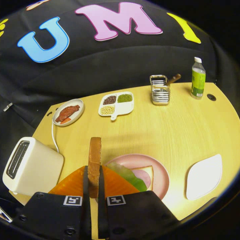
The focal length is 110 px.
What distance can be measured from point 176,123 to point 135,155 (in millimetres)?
204

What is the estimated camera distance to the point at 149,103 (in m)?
0.478

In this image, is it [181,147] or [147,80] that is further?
[147,80]

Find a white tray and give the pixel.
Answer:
(203, 176)

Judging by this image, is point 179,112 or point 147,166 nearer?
point 147,166

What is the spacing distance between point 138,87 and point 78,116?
14.97 inches

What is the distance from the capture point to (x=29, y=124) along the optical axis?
763 mm

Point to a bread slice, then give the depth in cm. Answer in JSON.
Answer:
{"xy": [148, 170], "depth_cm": 25.4}

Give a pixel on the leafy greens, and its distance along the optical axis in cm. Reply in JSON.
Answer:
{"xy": [128, 175], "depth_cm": 19.8}

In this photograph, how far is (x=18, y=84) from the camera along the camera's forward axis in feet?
1.754

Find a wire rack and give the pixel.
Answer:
(160, 90)

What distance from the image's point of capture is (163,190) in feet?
0.671

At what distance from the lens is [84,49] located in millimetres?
436

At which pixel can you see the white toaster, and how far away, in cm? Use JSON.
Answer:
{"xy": [32, 166], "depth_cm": 19.4}

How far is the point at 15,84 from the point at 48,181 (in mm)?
883

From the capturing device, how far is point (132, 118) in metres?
0.435

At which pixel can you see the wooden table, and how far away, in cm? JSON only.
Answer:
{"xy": [178, 130], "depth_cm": 34.0}

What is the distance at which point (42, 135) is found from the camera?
0.497 metres

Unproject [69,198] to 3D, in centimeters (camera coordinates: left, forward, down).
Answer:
(3.3, 5.4, 6.8)

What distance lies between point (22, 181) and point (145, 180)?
313mm

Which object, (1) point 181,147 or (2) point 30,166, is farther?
(1) point 181,147

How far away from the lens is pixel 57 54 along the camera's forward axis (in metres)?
0.434

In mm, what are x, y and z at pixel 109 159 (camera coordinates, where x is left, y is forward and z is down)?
(27, 322, 141)
